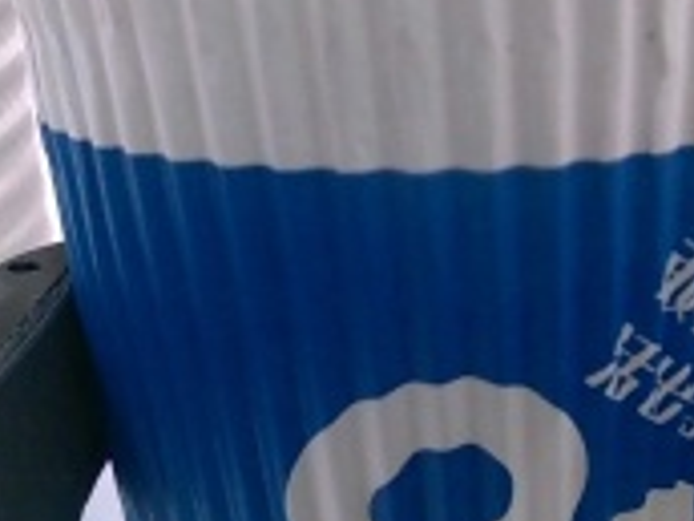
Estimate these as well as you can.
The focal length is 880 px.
Prompt: What's the camera depth reading for the cup at column 429, row 409 in cm? No need to be exact. Return JSON.
Response: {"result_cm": 6}

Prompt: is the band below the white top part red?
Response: no, it's blue

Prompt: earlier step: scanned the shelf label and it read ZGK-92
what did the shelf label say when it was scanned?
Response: the shelf label read ZGK-92.

Prompt: How far does the camera sit from the spot at pixel column 38, row 325 in cm? No need to be exact. Return JSON.
Response: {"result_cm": 8}

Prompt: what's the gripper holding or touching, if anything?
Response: the dark gripper part at the left looks to be right up against the ridged paper cup.

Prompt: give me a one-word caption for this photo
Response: cup

